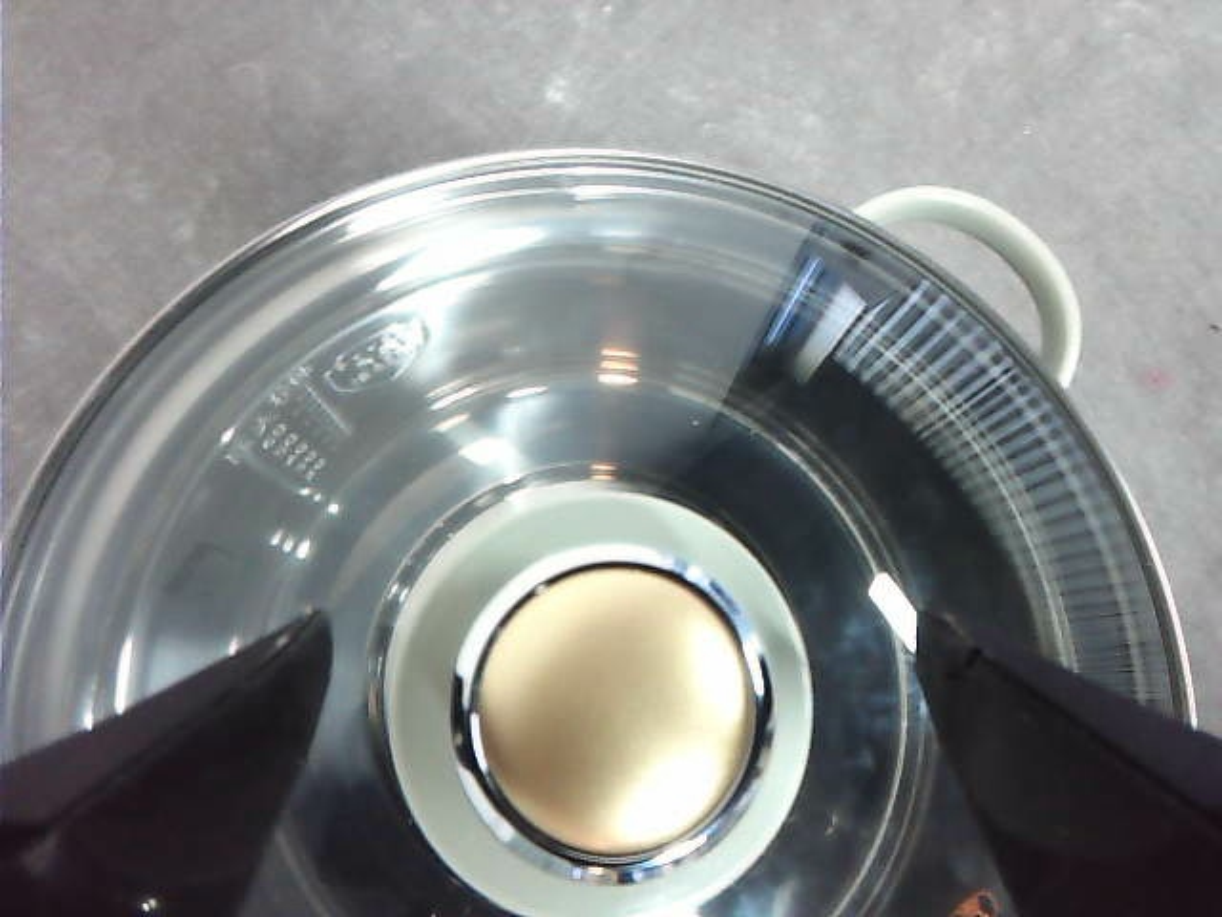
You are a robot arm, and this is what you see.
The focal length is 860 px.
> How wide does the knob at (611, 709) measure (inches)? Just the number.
1.7
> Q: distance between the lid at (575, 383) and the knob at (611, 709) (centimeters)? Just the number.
10.7
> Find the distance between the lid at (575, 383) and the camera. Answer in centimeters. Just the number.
21.9
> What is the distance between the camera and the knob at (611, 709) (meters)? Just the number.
0.129
